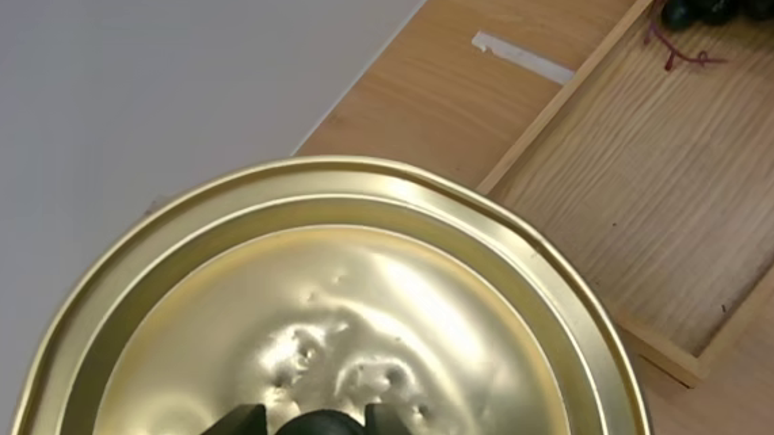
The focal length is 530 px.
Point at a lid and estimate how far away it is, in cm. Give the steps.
Location: (298, 286)
Edge pixels: (50, 327), (644, 406)
Size in the image = sqrt((644 - 50)**2 + (406 - 327)**2) = 599 px
Physical size ~ 15.3 cm
Distance from the camera = focal length * physical size / size in the image = 530 * 15.3 / 599 = 13.5 cm
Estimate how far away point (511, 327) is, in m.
0.144
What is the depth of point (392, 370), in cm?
14.4
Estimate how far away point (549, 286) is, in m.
0.138
